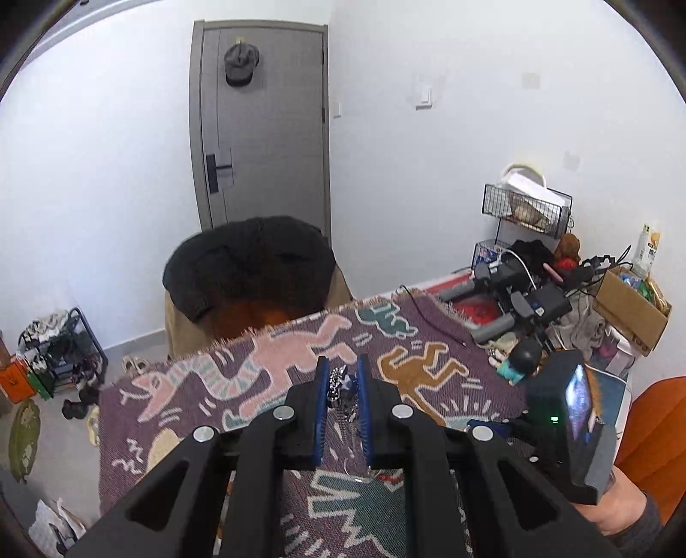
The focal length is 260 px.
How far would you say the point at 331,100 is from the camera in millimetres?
1404

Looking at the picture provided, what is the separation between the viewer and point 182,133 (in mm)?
1098

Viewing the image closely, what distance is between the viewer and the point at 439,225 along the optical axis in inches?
42.14

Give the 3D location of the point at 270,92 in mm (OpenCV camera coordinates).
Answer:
(-450, -1248, 1237)

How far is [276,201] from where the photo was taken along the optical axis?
5.364 ft

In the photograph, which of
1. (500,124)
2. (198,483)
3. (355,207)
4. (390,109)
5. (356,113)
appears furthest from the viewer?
(355,207)

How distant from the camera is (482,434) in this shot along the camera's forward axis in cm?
6.1

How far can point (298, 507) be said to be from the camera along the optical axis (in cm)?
24.8

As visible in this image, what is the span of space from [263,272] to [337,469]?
527 mm

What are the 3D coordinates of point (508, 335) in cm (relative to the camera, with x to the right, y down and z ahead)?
(34.6, 8.6, 46.8)

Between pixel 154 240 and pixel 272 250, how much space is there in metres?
1.158

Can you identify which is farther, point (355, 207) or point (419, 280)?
point (355, 207)

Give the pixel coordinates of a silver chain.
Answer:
[341, 386]

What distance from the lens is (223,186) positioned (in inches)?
54.81

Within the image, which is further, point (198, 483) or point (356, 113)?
point (356, 113)

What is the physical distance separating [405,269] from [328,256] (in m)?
0.703

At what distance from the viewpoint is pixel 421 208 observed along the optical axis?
3.700 feet

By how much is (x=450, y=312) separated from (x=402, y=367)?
22.4cm
